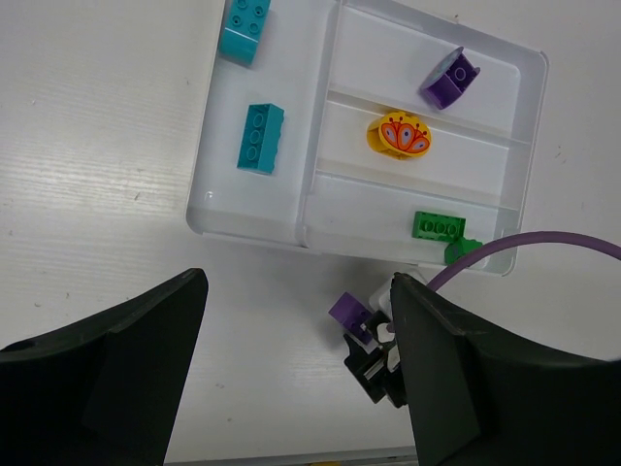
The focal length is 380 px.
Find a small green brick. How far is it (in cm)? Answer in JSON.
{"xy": [434, 227], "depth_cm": 44.4}
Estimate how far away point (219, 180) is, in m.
0.379
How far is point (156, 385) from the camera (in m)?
0.104
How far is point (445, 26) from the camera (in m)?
0.410
